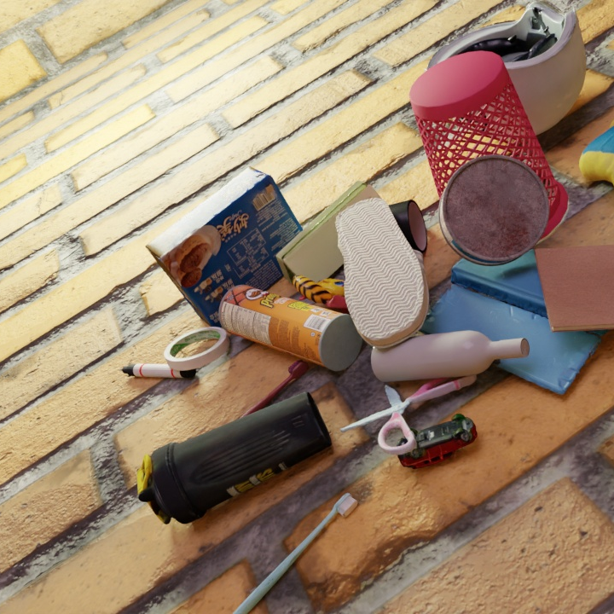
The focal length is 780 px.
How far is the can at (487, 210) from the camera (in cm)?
95.7
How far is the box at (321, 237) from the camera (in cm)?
119.6
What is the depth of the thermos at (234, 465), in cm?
91.6
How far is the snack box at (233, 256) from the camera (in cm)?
119.0
